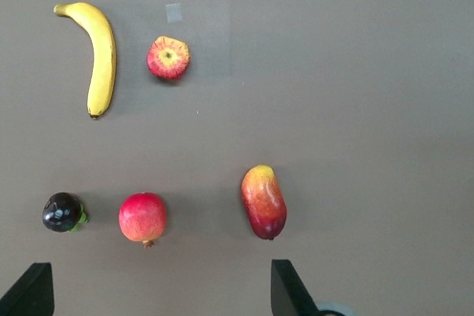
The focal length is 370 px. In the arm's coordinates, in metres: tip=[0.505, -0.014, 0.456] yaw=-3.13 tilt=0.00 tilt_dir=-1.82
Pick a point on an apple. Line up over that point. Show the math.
Apple: at (169, 57)
Going straight down, the gripper lands at: (181, 143)
Error right in the image ~ -0.015 m
Error up in the image ~ 0.136 m
Image right, in the arm's axes = (cos(yaw), sin(yaw)) = (cos(-3.13), sin(-3.13)) = (-1.000, -0.012)
Image up, in the arm's axes = (-sin(yaw), cos(yaw)) = (0.012, -1.000)
Move = error right * image right + error up * image up = -0.015 * (-1.000, -0.012) + 0.136 * (0.012, -1.000) = (0.017, -0.136) m
New position = tip + move = (0.505, -0.014) + (0.017, -0.136) = (0.522, -0.150) m
Distance to move = sqrt(0.017**2 + (-0.136)**2) = 0.137 m
Lined up to begin with (within 0.02 m)? 0.137 >= 0.02, so no
